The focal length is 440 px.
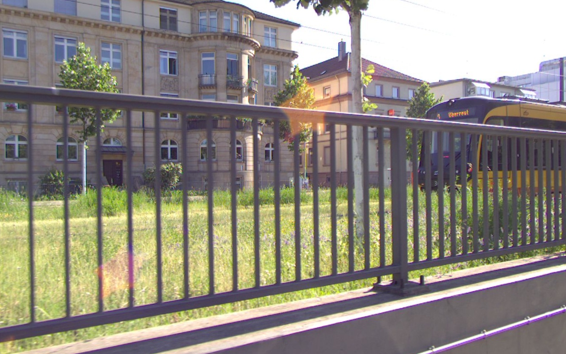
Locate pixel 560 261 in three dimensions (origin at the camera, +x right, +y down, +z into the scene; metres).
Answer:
(2.08, 0.61, 3.60)

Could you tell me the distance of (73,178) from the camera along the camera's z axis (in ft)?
104

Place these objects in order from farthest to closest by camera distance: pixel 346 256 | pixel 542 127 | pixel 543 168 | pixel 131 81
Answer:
pixel 131 81
pixel 346 256
pixel 543 168
pixel 542 127

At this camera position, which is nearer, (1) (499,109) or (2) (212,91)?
(1) (499,109)

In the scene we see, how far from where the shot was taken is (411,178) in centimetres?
286

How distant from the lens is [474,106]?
13624mm

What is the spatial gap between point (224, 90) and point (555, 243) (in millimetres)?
36589

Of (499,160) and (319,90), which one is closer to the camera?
(499,160)

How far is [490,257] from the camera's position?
4149 mm

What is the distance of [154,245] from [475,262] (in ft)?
12.2

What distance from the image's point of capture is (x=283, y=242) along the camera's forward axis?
5.44 metres

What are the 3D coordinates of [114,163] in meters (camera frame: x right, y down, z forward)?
(-0.67, -0.05, 1.70)

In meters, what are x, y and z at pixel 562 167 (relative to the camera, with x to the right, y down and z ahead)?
(2.37, -0.08, 4.08)

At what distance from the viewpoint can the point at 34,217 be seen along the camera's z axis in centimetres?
1062

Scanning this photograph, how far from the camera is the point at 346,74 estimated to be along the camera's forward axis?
467cm

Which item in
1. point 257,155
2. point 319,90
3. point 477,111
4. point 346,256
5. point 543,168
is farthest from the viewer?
point 319,90

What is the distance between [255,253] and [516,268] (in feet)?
8.98

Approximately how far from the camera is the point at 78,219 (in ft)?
33.2

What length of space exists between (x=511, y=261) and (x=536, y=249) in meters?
0.75

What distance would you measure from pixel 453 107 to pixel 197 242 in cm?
1081

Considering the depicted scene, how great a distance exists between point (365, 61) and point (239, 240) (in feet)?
8.38

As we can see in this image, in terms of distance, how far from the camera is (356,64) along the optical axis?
15.4 ft

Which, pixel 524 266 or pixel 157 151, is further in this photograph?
pixel 157 151
